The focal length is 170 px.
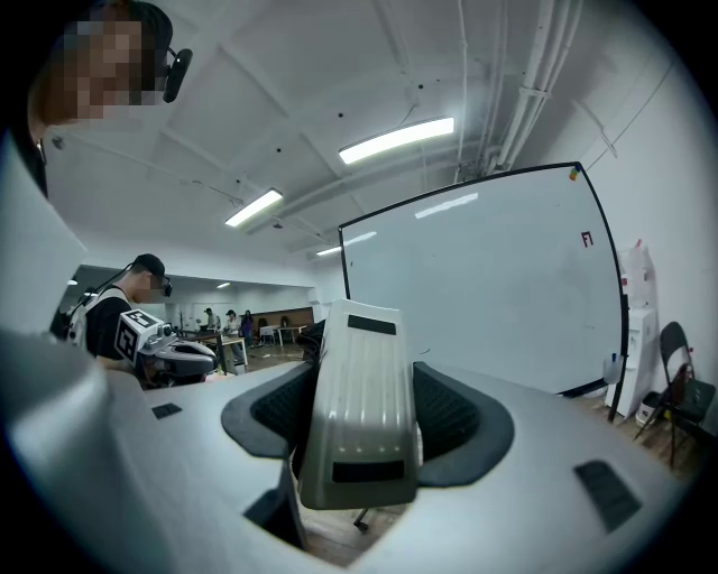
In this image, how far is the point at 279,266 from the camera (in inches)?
205.91

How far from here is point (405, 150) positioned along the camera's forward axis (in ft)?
8.05

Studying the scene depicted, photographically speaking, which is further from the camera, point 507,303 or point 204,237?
point 204,237

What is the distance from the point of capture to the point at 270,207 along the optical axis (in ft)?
11.70

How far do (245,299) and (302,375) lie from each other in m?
7.16

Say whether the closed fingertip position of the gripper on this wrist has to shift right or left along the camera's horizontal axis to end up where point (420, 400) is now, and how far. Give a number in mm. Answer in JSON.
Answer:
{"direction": "right", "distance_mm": 39}

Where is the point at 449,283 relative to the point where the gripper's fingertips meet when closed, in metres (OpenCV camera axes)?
(0.350, -0.039, 0.504)

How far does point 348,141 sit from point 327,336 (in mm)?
3141

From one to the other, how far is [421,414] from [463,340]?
2.050 ft

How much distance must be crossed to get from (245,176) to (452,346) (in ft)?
12.70

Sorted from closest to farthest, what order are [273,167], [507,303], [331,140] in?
[507,303]
[331,140]
[273,167]

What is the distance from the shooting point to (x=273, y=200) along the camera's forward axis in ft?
7.31

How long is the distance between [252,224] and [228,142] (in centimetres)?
239.1

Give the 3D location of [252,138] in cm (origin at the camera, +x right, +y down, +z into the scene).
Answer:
(-166.3, -218.9, 191.4)

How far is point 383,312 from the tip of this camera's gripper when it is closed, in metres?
0.04

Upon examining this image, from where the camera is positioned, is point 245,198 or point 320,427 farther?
point 245,198

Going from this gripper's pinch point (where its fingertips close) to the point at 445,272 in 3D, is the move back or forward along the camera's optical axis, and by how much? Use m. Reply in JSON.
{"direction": "forward", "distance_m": 0.512}

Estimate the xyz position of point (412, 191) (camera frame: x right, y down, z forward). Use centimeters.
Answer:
(119.6, -203.4, 356.6)

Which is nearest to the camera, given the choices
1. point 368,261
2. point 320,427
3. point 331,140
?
point 320,427

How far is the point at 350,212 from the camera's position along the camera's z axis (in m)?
4.22

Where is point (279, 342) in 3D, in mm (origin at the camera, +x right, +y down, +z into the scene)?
(-3145, 2474, 6063)

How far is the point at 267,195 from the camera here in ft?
6.96

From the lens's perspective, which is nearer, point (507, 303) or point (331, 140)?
point (507, 303)

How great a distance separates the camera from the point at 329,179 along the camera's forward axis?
3.13 meters

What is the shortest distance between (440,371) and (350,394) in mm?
48

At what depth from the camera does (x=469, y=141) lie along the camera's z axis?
2.04m

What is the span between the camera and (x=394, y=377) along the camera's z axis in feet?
0.29
